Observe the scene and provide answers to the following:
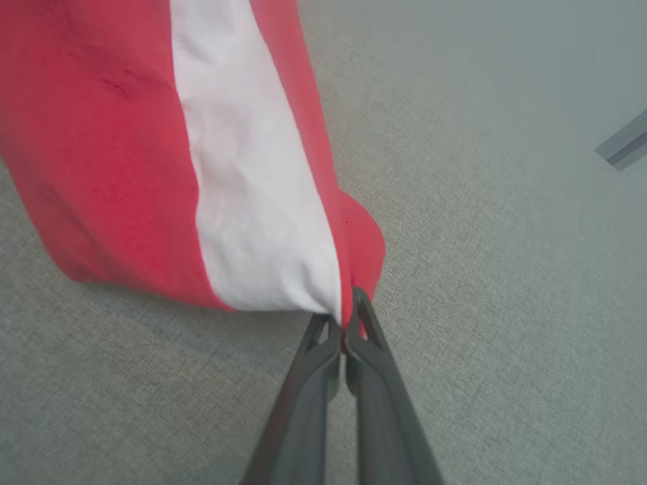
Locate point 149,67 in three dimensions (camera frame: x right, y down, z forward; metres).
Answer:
(-0.061, -0.062, 0.125)

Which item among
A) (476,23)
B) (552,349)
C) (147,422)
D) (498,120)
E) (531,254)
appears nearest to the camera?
(147,422)

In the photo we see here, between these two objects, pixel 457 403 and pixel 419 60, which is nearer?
pixel 457 403

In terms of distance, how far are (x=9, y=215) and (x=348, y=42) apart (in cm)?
22.0

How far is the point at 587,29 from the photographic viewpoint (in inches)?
19.05

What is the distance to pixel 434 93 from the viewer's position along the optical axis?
248mm

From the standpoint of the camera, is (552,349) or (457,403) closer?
(457,403)

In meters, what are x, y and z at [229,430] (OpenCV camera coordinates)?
(-0.035, 0.069, 0.119)

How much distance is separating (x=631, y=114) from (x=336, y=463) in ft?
2.237

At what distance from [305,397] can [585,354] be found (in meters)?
0.192

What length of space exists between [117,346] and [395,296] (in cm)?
11.6

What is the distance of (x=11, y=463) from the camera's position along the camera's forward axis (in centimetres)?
10.3

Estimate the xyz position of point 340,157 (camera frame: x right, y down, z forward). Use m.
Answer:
(0.009, -0.045, 0.185)

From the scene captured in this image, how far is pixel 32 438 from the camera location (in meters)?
0.107

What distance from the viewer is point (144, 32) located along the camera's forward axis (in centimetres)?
12.8

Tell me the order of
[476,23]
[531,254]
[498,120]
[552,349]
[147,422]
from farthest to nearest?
[476,23]
[498,120]
[531,254]
[552,349]
[147,422]

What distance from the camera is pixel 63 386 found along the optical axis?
11.4 cm

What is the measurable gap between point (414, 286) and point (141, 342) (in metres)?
0.120

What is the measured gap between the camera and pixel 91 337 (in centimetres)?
12.1

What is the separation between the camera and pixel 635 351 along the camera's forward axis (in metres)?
0.190

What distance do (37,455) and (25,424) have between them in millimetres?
11

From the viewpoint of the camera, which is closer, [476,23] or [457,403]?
[457,403]

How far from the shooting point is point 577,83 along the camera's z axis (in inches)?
20.78
